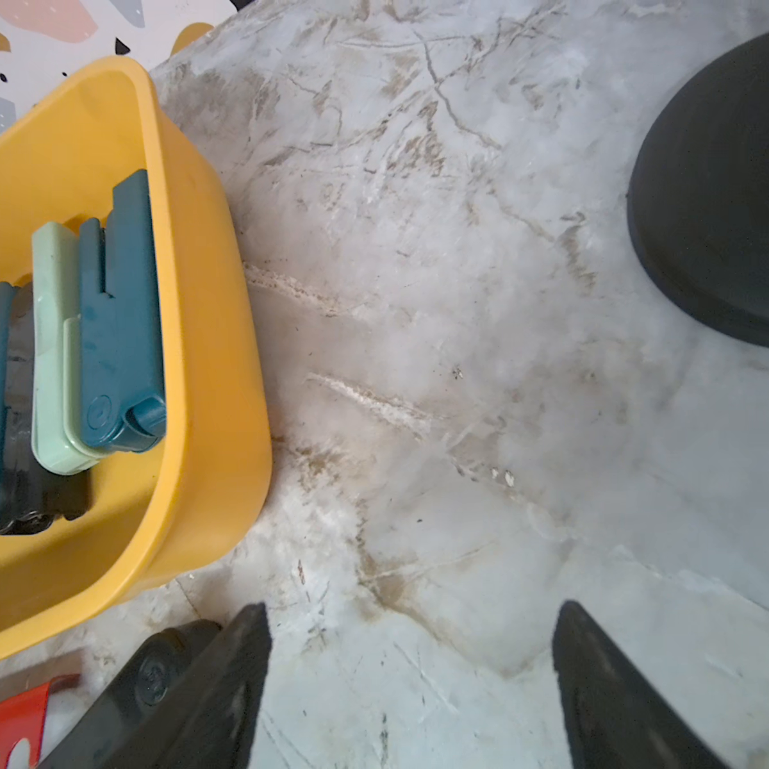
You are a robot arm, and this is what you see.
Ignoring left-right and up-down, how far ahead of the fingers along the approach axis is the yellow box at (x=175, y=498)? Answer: roughly 4.1 centimeters
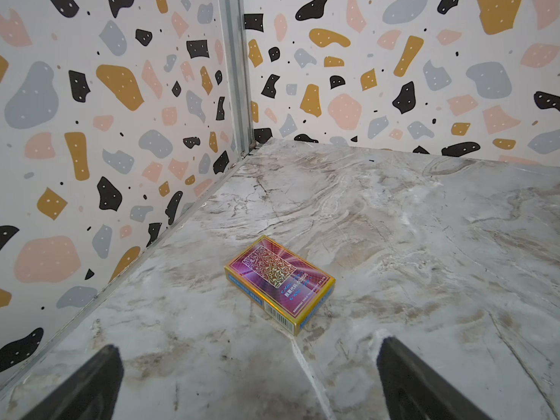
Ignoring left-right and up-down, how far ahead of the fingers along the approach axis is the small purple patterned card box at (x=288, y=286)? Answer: roughly 11.2 centimeters
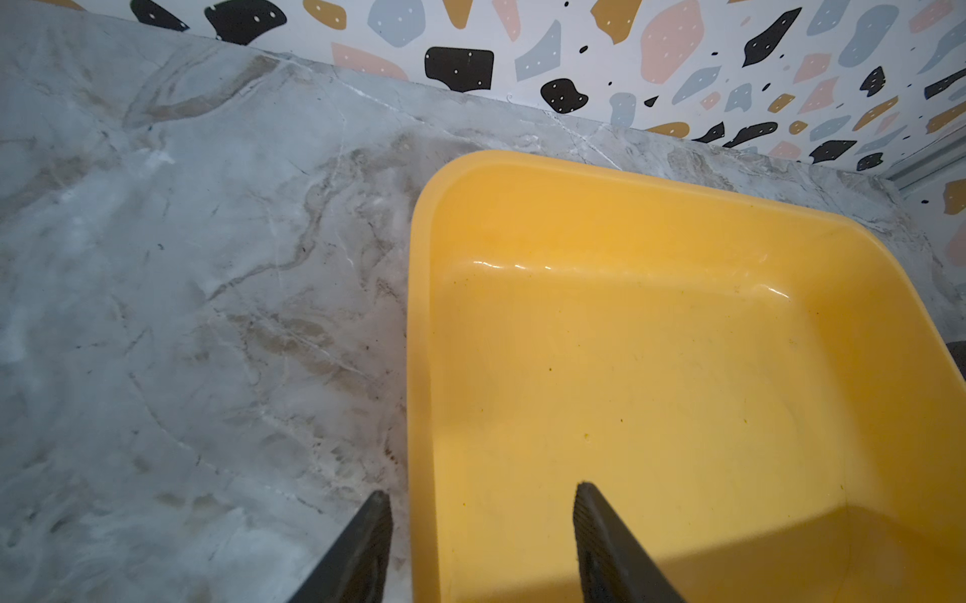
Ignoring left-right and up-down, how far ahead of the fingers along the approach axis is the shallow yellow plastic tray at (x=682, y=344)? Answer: roughly 12.5 centimeters
